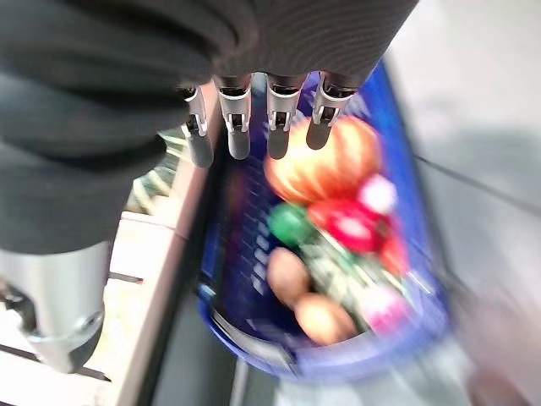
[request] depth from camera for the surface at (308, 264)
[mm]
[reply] approximately 495 millimetres
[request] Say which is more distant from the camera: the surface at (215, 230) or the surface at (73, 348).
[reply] the surface at (215, 230)
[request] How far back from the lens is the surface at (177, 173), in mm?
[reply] approximately 410 millimetres
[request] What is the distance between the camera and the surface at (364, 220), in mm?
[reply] approximately 441 millimetres
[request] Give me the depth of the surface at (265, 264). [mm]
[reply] approximately 495 millimetres
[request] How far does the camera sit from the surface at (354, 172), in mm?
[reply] approximately 454 millimetres
